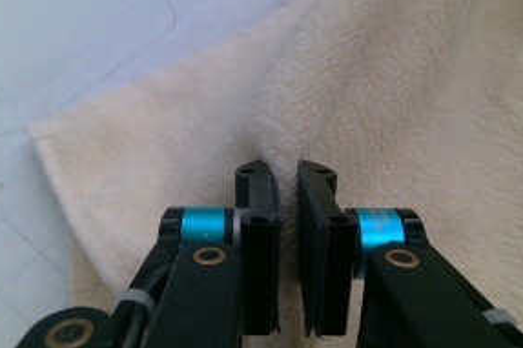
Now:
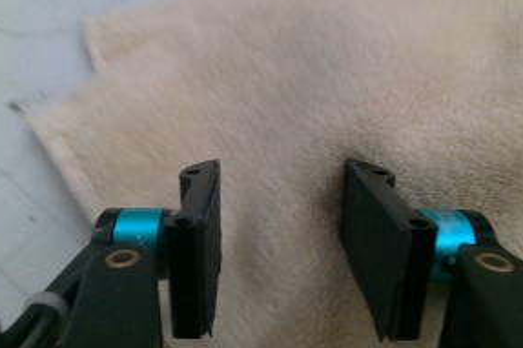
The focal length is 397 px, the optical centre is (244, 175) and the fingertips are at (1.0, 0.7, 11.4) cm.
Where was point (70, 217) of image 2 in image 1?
[12, 289]
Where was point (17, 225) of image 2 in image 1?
out of view
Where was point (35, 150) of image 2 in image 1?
out of view
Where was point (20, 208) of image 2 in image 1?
out of view
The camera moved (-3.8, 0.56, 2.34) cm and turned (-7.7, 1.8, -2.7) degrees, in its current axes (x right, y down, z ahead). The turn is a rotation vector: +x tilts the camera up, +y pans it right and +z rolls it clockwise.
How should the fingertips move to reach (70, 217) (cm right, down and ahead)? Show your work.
Match in image 1: (12, 289)
Lens distortion: small
With the camera's turn undone = (12, 289) rotated by (7.7, -1.8, 2.7) degrees = (-2, 224)
Shift in x = -2 - 70 = -72 px
Pixels from centre = -2 - 244 = -246 px
Depth = (focal length * move right - pixels from centre * move ahead) / shift = (397 * (-3.8) - (-246) * 2.34) / (-72) = (-1508.6 - (-575.64)) / (-72) = -932.96 / (-72) = 13.0 cm
Right of the camera = (x - centre x) * depth / focal length = (70 - 244) * 13.0 / 397 = -5.7 cm
Down from the camera = (y - centre y) * depth / focal length = (217 - 175) * 13.0 / 397 = 1.4 cm
From the fingertips = (right, down, depth) - fingertips = (-5.7, 1.4, 13.0) - (1.0, 0.7, 11.4) = (-6.7, 0.7, 1.6) cm
Between the fingers? no
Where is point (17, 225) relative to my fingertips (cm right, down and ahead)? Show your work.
Match in image 1: out of view, so can't triangulate
Depth ~ 12.1 cm
Right of the camera = (x - centre x) * depth / focal length = (17 - 244) * 12.1 / 397 = -6.9 cm
Down from the camera = (y - centre y) * depth / focal length = (225 - 175) * 12.1 / 397 = 1.5 cm
From the fingertips = (right, down, depth) - fingertips = (-6.9, 1.5, 12.1) - (1.0, 0.7, 11.4) = (-7.9, 0.8, 0.7) cm
Between the fingers? no
